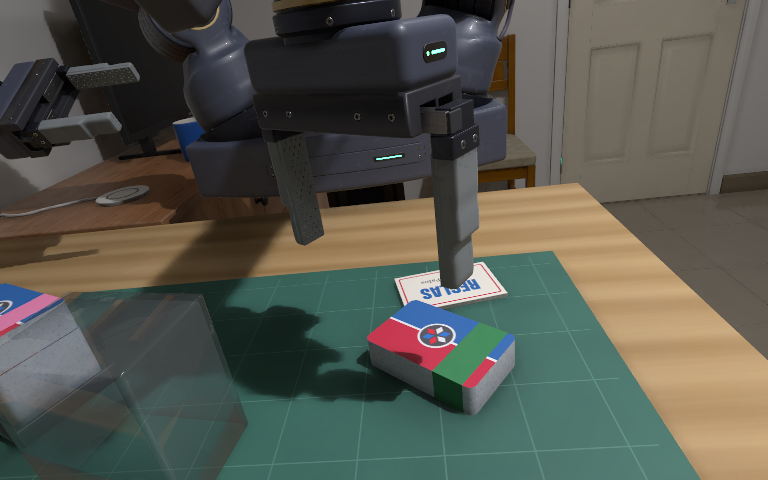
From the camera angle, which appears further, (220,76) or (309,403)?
(220,76)

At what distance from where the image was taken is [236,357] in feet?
1.153

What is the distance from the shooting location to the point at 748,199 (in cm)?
230.6

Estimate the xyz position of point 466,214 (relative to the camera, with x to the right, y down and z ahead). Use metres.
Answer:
(0.041, -0.013, 0.221)

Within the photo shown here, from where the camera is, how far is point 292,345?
356 mm

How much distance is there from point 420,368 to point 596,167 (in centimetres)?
242.3

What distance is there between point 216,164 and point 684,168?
2.546m

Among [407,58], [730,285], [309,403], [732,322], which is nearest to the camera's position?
[407,58]

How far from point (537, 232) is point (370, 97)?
0.350 meters

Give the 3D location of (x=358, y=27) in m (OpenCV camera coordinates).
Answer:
(-0.011, -0.092, 0.193)

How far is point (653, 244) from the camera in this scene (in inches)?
79.59

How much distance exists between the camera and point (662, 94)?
7.268 feet

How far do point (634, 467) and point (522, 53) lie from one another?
2238 mm

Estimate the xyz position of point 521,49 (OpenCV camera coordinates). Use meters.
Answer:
(0.662, -0.917, 2.141)

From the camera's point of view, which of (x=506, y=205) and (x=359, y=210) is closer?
(x=506, y=205)

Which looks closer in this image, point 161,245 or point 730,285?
point 161,245

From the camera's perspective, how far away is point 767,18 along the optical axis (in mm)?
2044

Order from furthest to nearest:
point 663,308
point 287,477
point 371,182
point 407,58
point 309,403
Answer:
point 371,182, point 663,308, point 309,403, point 287,477, point 407,58

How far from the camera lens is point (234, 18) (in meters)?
2.129

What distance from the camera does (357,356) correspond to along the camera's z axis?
33.5 cm

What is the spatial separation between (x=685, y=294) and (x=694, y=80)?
236.3 centimetres

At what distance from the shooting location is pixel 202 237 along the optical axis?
0.606m

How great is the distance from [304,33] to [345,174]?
0.406m
